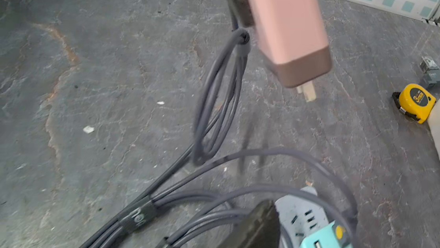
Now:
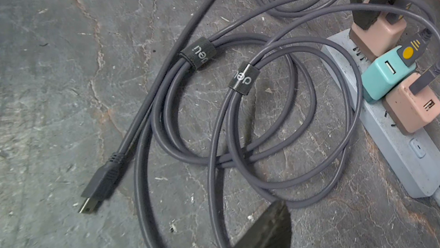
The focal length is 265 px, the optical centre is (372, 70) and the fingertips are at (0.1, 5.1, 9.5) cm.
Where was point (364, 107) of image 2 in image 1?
out of view
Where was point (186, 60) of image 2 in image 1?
[120, 225]
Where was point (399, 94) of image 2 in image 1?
out of view
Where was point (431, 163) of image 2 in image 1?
out of view
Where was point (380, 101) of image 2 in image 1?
out of view
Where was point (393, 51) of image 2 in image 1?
[327, 227]
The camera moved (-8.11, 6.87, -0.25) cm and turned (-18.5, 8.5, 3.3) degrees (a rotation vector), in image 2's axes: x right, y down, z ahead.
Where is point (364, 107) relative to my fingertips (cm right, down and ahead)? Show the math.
Match in image 1: out of view, so can't triangulate
Depth ≈ 25.8 cm
Right of the camera ≈ -0.7 cm
Down from the camera ≈ 3.4 cm
From the fingertips = (right, down, depth) - fingertips = (-0.7, 3.4, 25.8) - (0.1, 5.1, 9.5) = (-0.8, -1.7, 16.3) cm
If I closed now, would that point be between the fingertips? no
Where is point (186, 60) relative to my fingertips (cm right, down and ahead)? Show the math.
Match in image 1: (120, 225)
Lens distortion: small
With the camera's turn undone = (120, 225) rotated by (18.5, -8.5, -3.3) degrees = (86, 155)
Parallax in x = 86 - 186 = -100 px
Pixels from centre = 86 - 372 = -286 px
Depth = (focal length · move right - pixels from centre · move ahead) / parallax = (265 · (-8.11) - (-286) · (-0.25)) / (-100) = (-2149.15 - 71.5) / (-100) = -2220.65 / (-100) = 22.2 cm
Right of the camera = (x - centre x) · depth / focal length = (186 - 372) · 22.2 / 265 = -15.6 cm
Down from the camera = (y - centre y) · depth / focal length = (60 - 70) · 22.2 / 265 = -0.8 cm
From the fingertips = (right, down, depth) - fingertips = (-15.6, -0.8, 22.2) - (0.1, 5.1, 9.5) = (-15.7, -5.9, 12.7) cm
If I closed now, would that point be between the fingertips? no
